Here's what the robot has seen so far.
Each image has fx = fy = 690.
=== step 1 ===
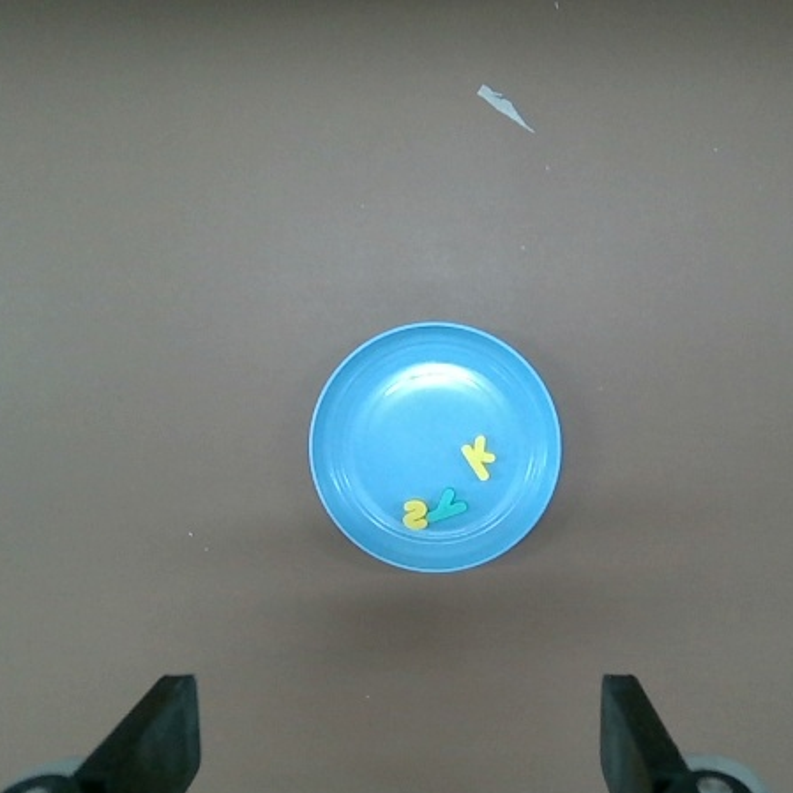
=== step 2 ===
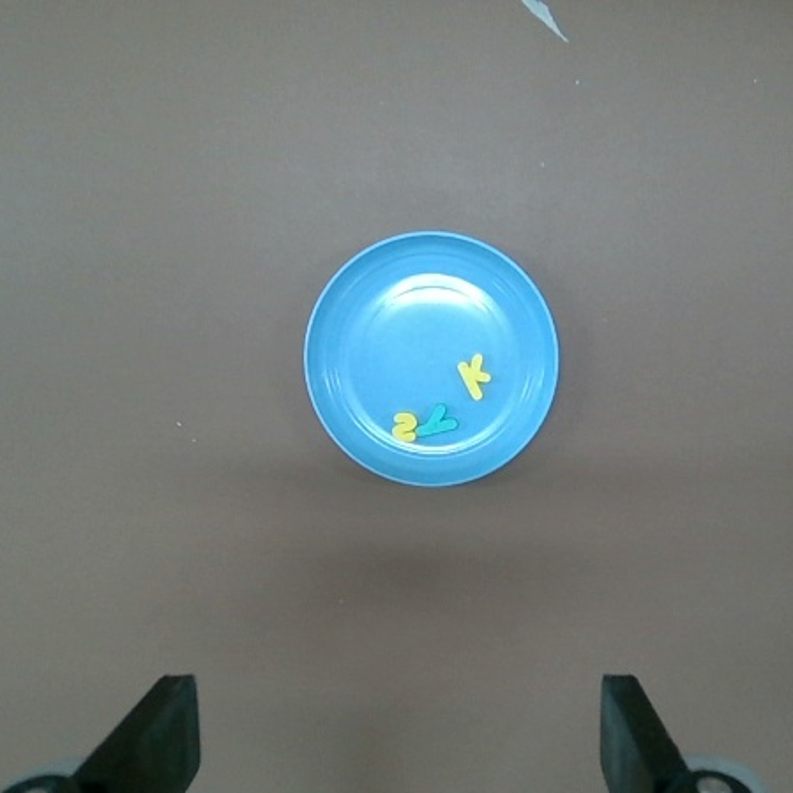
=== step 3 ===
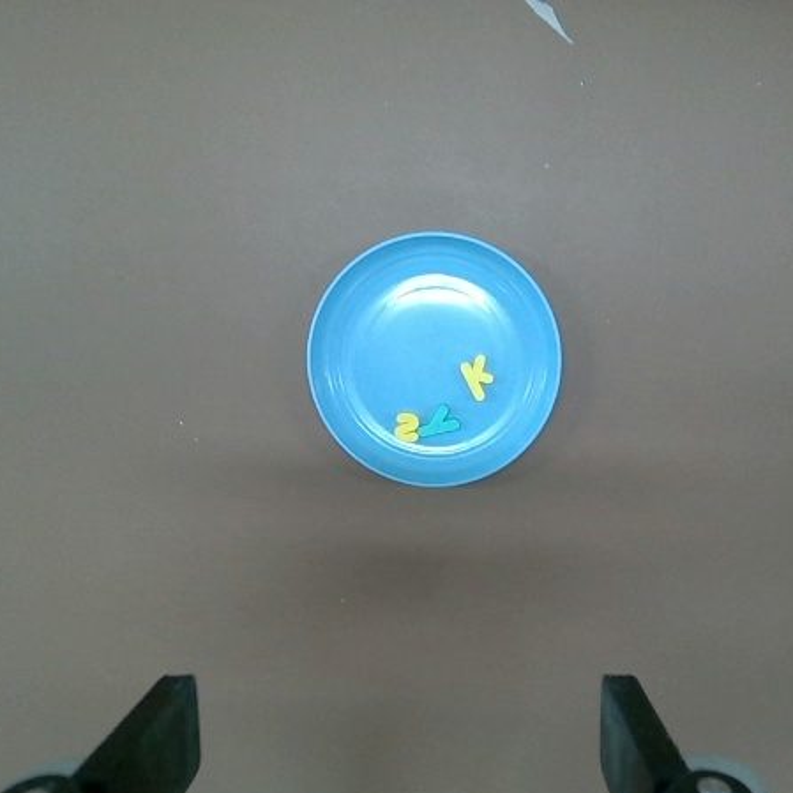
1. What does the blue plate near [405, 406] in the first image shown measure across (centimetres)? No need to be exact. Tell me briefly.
The blue plate near [405, 406] in the first image shown is roughly 20 centimetres across.
